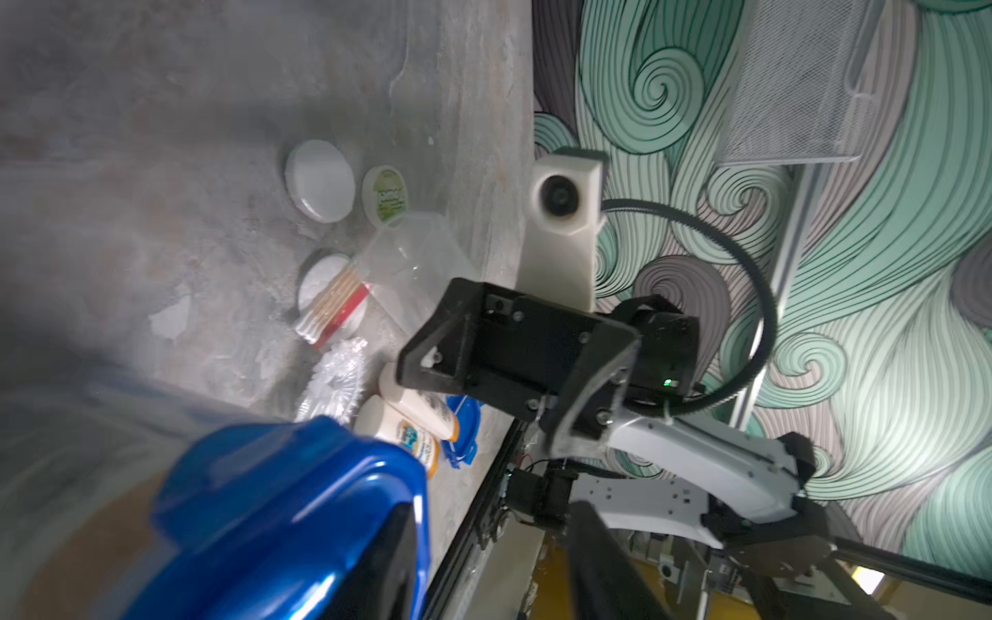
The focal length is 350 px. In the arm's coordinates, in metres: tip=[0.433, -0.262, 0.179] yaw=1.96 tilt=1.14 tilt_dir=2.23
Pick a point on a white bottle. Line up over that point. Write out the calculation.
White bottle: pixel (380, 422)
Where the gripper would land: (407, 482)
Offset right in the picture ≈ 0.117 m (as if seen from straight overhead; perspective puts the point's pixel left of the landing spot)
Offset up in the picture ≈ -0.070 m (as if seen from straight overhead; perspective puts the point's pixel above the landing spot)
Picture right, in the arm's axes = (cos(yaw), sin(yaw)) = (cos(1.96), sin(1.96)) = (-0.379, 0.925)
Picture up, in the arm's axes = (-sin(yaw), cos(yaw)) = (-0.925, -0.379)
Move = offset right × picture right + offset up × picture up = 0.117 × (-0.379, 0.925) + (-0.070) × (-0.925, -0.379) = (0.020, 0.135) m
Target = tip + move = (0.433, -0.262) + (0.020, 0.135) = (0.453, -0.127) m
Distance to move = √(0.020² + 0.135²) = 0.136 m
Lined up already (within 0.02 m)? 0.136 ≥ 0.02, so no
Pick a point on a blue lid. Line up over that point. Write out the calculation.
Blue lid: pixel (460, 453)
Where the gripper would land: (407, 482)
Offset right in the picture ≈ 0.272 m
Offset up in the picture ≈ -0.193 m (as if seen from straight overhead; perspective puts the point's pixel above the landing spot)
Picture right, in the arm's axes = (cos(yaw), sin(yaw)) = (cos(1.96), sin(1.96)) = (-0.379, 0.925)
Picture up, in the arm's axes = (-sin(yaw), cos(yaw)) = (-0.925, -0.379)
Move = offset right × picture right + offset up × picture up = 0.272 × (-0.379, 0.925) + (-0.193) × (-0.925, -0.379) = (0.075, 0.325) m
Target = tip + move = (0.433, -0.262) + (0.075, 0.325) = (0.508, 0.063) m
Distance to move = √(0.075² + 0.325²) = 0.334 m
Lined up already (within 0.02 m)? 0.334 ≥ 0.02, so no
